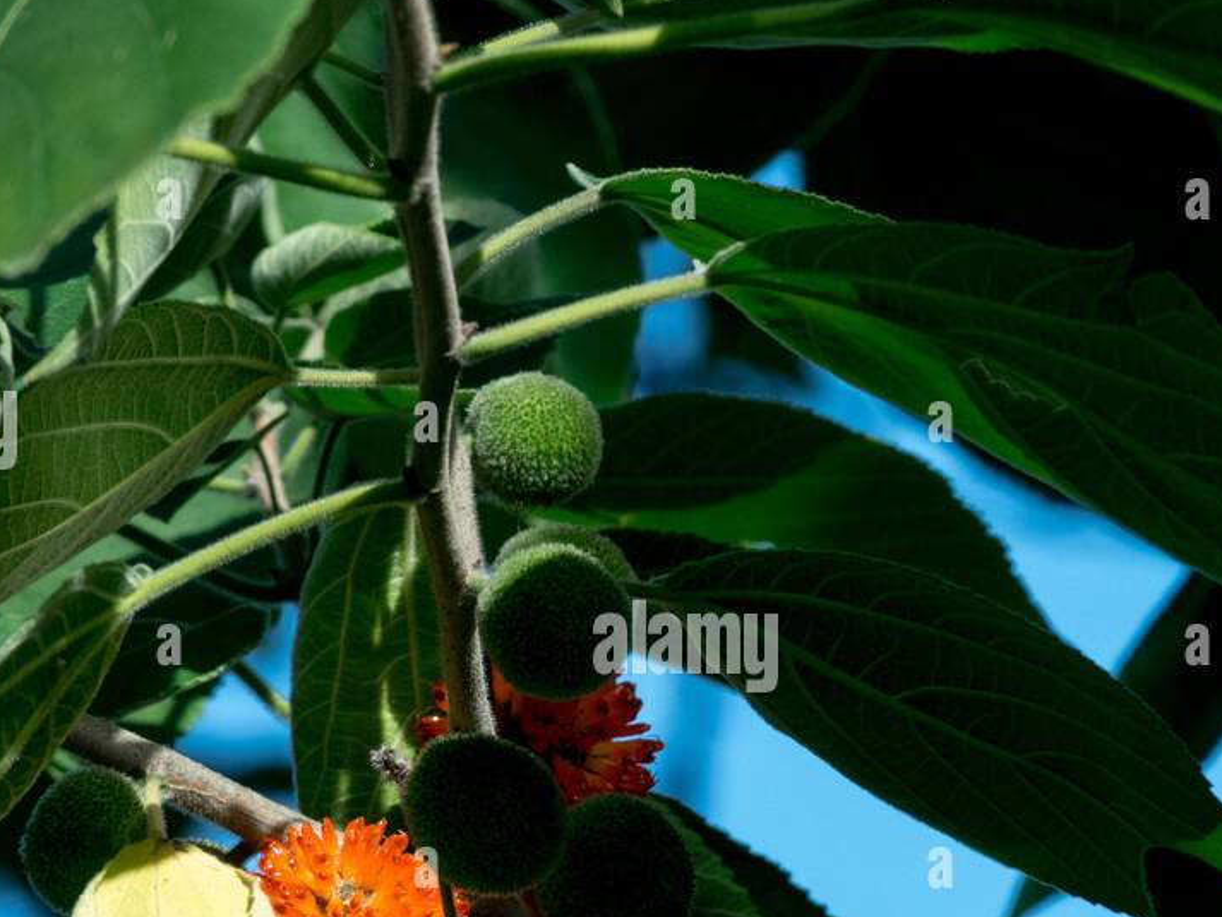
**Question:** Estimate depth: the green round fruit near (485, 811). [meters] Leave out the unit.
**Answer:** 0.423

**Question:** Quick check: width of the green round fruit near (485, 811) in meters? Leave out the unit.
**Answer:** 0.020

